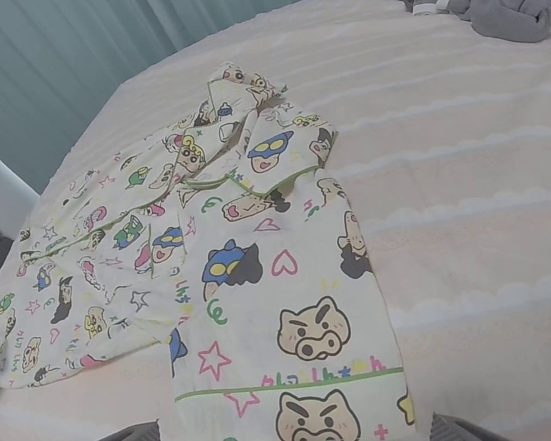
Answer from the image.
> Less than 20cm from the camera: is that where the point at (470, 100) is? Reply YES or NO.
NO
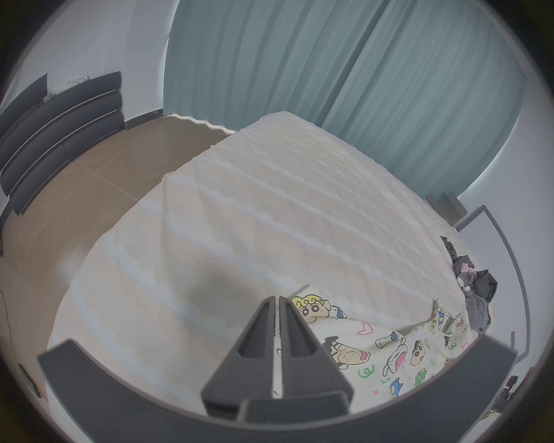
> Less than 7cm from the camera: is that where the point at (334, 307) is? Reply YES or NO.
NO
